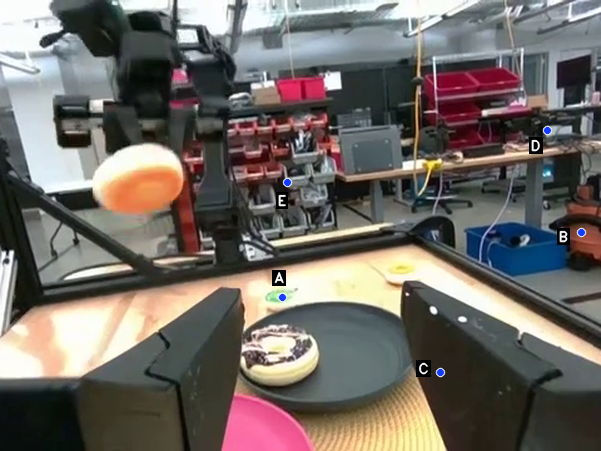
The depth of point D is 135.4 inches.
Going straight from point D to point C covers 157.6 inches.
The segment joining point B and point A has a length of 102.4 inches.
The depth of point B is 99.6 inches.
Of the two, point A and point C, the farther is point A.
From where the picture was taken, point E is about 90.1 inches away.
